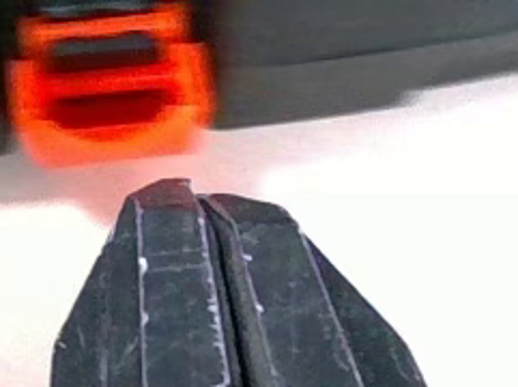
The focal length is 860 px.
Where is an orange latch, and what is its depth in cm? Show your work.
Position in the image: (112, 87)
Endpoints: (8, 95), (210, 76)
Apparent span = sqrt((210 - 8)**2 + (95 - 76)**2) = 203 px
Real span ~ 3.0 cm
Depth = focal length * real span / apparent span = 860 * 3.0 / 203 = 12.7 cm
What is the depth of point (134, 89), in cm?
12.5
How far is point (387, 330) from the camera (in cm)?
7.0
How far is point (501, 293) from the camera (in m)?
0.143
